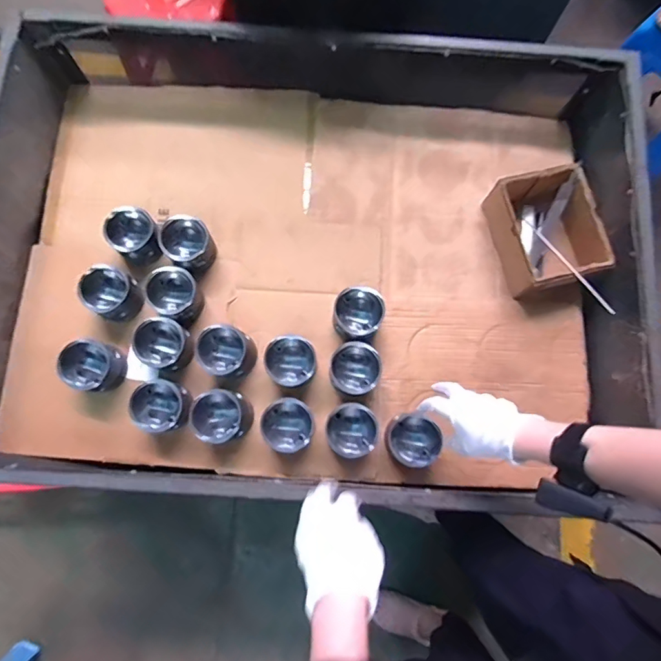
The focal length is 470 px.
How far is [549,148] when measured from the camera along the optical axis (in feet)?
3.120

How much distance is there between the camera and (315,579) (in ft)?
1.650

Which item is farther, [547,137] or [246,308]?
[547,137]

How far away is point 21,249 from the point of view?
84.6 cm

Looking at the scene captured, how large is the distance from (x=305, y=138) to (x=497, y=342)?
0.540 m

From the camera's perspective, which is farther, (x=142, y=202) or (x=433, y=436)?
(x=142, y=202)

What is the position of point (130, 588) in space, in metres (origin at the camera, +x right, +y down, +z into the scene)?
(-0.510, 0.656, 1.199)

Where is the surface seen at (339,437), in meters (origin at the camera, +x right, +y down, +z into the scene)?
(0.014, 0.175, 0.770)

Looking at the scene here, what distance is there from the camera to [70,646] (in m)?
1.115

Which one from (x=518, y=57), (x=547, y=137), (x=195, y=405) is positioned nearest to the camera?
(x=195, y=405)

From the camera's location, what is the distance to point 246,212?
35.45 inches

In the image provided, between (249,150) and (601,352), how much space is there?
74.4 centimetres

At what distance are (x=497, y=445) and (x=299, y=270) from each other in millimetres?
479

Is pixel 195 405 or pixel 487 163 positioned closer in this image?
pixel 195 405

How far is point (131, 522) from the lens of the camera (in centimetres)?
122.1

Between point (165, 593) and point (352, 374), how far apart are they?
0.869 m

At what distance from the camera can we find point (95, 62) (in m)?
1.411

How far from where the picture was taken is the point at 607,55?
32.35 inches

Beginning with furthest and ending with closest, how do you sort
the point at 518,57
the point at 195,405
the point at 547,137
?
the point at 547,137 > the point at 518,57 > the point at 195,405

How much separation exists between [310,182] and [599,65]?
54.8 centimetres

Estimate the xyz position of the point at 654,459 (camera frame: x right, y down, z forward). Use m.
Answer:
(0.291, 0.116, 0.424)

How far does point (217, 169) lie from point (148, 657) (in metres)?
1.186

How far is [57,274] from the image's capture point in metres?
0.862
